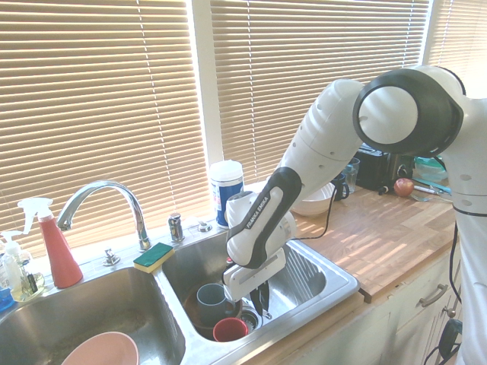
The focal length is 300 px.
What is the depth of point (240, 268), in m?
0.752
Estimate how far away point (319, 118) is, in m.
0.493
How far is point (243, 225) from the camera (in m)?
0.603
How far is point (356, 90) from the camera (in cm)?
46.3
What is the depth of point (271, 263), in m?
0.818
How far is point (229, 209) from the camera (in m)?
0.731
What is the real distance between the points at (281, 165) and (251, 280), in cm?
36.6
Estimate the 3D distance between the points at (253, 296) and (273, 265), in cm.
9.9
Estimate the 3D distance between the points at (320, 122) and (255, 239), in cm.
25.5
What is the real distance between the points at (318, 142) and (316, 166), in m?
0.043
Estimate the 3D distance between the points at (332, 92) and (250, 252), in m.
0.334
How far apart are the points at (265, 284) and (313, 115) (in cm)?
50.4
